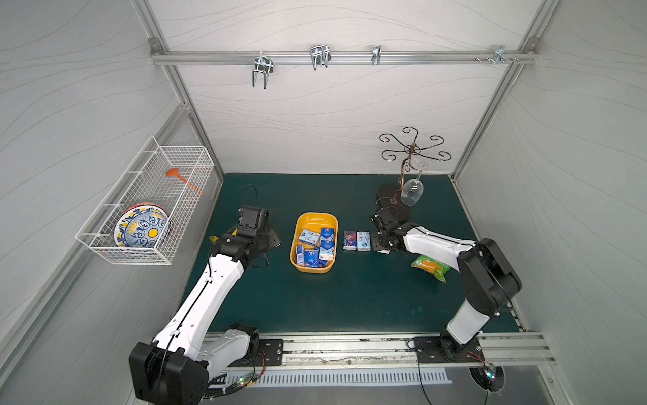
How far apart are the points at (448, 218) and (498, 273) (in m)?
0.611
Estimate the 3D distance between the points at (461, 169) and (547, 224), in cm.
50.5
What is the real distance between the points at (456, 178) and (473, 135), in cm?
24.5
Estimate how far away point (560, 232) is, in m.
0.726
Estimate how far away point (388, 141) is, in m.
0.904
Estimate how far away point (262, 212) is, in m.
0.614
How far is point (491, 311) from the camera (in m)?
0.470
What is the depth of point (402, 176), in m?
0.991
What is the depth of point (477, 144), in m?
1.098
